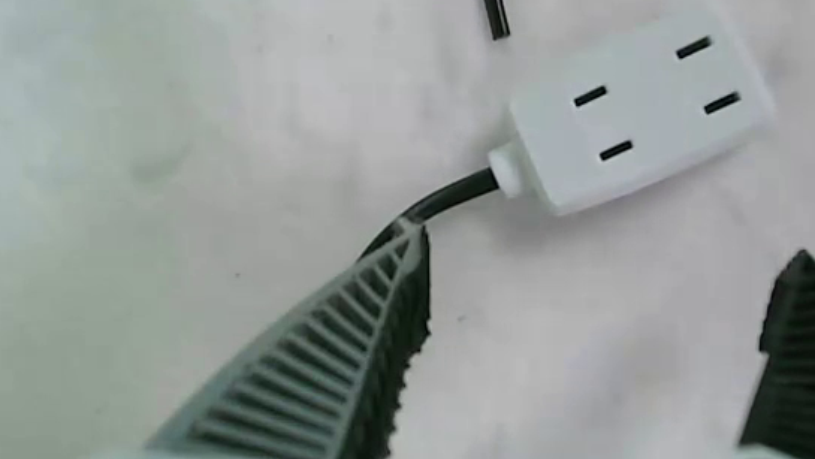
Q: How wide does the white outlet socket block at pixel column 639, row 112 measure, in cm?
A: 2.9
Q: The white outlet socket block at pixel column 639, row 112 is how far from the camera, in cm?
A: 13.1
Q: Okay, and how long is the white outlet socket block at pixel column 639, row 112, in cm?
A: 4.6
